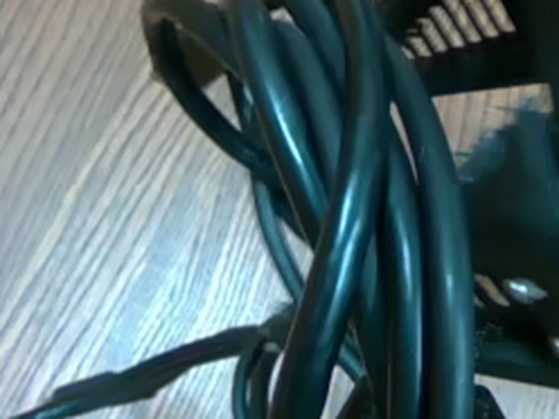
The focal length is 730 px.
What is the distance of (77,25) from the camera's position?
17.94 inches

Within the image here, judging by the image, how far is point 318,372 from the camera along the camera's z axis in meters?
0.07

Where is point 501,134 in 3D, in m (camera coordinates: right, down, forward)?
(0.035, -0.012, 0.111)

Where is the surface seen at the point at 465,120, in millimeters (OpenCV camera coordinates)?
(109, -52, 419)

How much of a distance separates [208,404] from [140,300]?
0.06 metres

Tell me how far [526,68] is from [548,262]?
10.9 cm

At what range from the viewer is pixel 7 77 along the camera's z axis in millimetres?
448

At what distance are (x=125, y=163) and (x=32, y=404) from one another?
0.13 metres

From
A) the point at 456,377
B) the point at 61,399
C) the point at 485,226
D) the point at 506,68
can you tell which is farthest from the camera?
the point at 61,399

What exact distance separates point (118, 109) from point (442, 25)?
0.27 meters

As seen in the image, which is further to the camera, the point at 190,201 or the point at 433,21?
the point at 190,201

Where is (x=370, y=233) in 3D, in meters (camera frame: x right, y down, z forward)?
(0.010, 0.002, 0.076)

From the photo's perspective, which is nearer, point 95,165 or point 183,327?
point 183,327

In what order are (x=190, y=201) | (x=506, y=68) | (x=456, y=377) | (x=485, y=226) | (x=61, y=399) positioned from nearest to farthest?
(x=456, y=377) < (x=485, y=226) < (x=506, y=68) < (x=61, y=399) < (x=190, y=201)

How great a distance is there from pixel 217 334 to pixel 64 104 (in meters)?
0.16

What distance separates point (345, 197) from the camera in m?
0.07

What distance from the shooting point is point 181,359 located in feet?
1.28

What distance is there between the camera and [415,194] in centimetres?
7.8

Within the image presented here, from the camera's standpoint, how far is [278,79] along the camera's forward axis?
83mm

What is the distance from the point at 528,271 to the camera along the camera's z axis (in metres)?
0.11

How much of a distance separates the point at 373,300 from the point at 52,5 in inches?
16.87

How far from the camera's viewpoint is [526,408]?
1.223 ft
